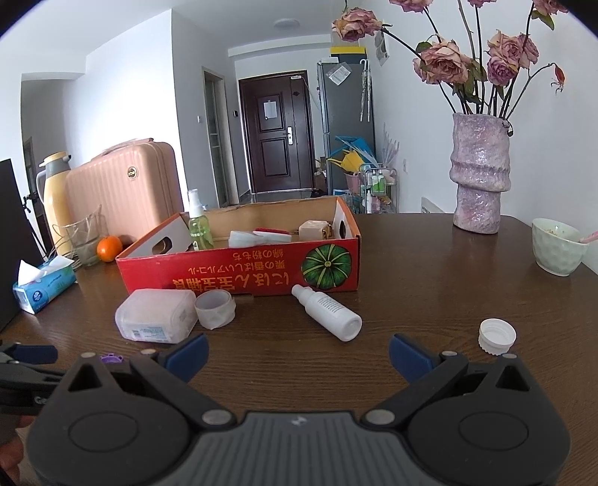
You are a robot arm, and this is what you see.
### Pushed sideways the long way to the frame's border, which border does the purple vase hit, left or right?
Left

### Moving at the same steady speed straight from the camera, which could the gripper reach last, the purple vase or the white cap located at <497, 335>?
The purple vase

### If I crop a thin strip at a time from the right side, which of the tape roll or the white cap located at <497, 335> stays in the picture longer?
The tape roll

### If the picture were rotated 90 degrees to the left, would the tape roll sit above or below the purple vase?
Below

### To widen the gap between the white cap located at <497, 335> and the white bottle located at <329, 312>, which way in the picture should the white cap located at <497, 335> be slid, right or left?
Right

### Once the photo is flipped top to bottom, which side of the frame holds the frosted plastic container located at <155, 316>, left or right?
Left

